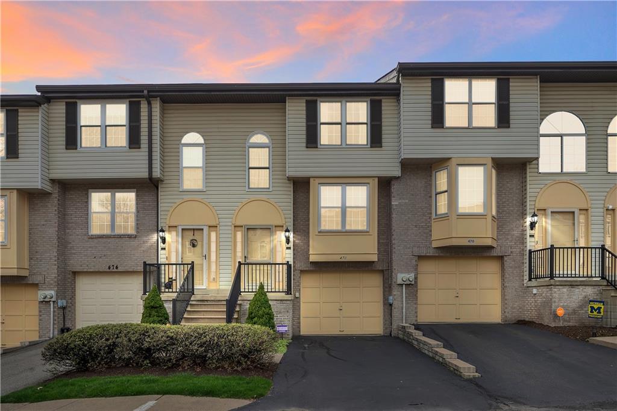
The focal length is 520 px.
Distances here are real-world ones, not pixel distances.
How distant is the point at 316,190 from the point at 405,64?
481 centimetres

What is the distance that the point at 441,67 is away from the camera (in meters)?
16.2

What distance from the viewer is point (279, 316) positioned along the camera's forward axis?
15.7 m

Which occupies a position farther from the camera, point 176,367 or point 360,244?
point 360,244

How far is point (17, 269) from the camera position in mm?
16578

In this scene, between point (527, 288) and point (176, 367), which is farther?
point (527, 288)

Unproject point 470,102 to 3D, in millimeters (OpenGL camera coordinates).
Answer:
(5108, 3250, -16422)

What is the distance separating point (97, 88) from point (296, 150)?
675cm

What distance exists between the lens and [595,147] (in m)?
17.1

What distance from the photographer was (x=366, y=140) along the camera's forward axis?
1705 cm

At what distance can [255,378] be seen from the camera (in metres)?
10.7

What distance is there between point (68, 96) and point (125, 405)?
37.6 ft

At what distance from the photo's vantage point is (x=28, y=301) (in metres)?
17.4

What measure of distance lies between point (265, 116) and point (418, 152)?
529cm

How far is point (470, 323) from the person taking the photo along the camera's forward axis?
1688 centimetres

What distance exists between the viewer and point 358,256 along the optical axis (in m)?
16.7

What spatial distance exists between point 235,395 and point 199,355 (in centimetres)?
198

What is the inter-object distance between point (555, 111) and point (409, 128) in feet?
16.7

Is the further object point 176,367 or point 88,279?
point 88,279

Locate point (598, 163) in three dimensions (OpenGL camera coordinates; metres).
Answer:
(9.47, 1.39, -17.08)

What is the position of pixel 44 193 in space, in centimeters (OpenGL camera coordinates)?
(-866, 41, -1716)
